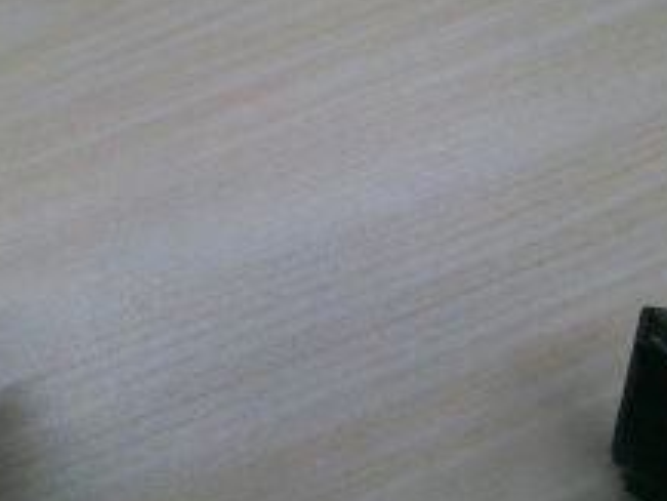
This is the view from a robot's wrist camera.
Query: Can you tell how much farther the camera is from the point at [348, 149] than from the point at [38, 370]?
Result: Approximately 2.5 cm.
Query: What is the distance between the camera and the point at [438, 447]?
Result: Approximately 10.3 cm.
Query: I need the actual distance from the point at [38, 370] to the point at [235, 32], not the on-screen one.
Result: Approximately 7.8 cm.
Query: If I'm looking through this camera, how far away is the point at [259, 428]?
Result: Approximately 10.0 cm.
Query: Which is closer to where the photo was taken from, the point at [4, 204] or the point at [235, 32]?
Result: The point at [4, 204].
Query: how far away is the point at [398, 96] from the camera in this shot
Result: Approximately 13.3 cm.
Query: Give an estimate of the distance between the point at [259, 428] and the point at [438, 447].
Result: Approximately 2.7 cm.
